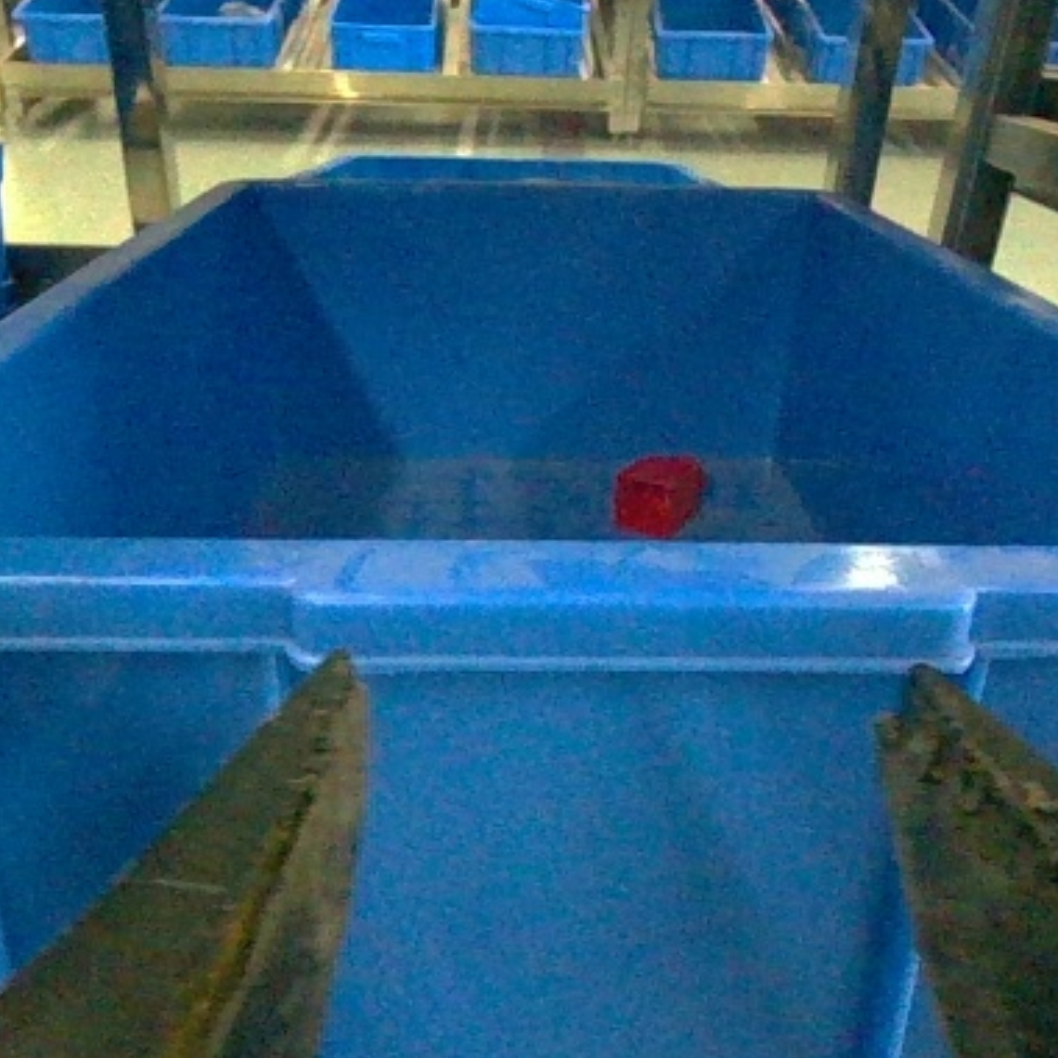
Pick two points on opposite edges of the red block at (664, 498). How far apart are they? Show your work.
Real size ≈ 4.8 cm
Edge pixels: (616, 498), (700, 498)
Size in pixels = 700 - 616 = 84 px
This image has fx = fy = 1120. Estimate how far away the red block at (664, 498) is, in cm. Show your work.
Distance from the camera = focal length · real size / size in pixels = 1120 · 4.8 / 84 = 64.0 cm
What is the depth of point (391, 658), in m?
0.19
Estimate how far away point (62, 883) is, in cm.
22.5
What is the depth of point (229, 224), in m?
0.58
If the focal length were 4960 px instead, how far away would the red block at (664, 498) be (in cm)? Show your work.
Distance from the camera = focal length · real size / size in pixels = 4960 · 4.8 / 84 = 283.4 cm
